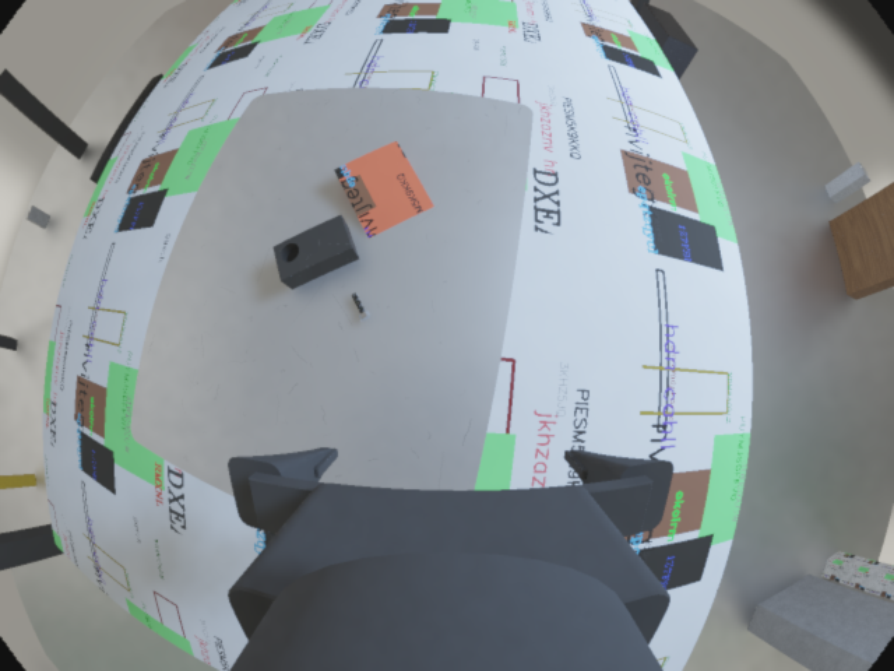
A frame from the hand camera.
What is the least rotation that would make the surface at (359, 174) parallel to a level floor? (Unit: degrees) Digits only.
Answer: 14
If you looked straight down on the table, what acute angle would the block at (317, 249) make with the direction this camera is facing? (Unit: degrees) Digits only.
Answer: 68
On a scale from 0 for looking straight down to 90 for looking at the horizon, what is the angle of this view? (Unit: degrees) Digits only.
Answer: 11
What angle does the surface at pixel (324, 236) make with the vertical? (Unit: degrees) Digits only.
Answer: 90
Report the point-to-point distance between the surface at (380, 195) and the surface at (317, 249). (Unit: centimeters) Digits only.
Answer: 7.9
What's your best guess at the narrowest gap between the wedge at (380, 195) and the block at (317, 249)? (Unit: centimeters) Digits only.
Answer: 1.2
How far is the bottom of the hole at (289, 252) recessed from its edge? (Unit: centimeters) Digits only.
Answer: 1.3
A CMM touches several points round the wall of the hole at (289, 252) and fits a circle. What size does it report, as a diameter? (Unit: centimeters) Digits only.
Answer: 1.8
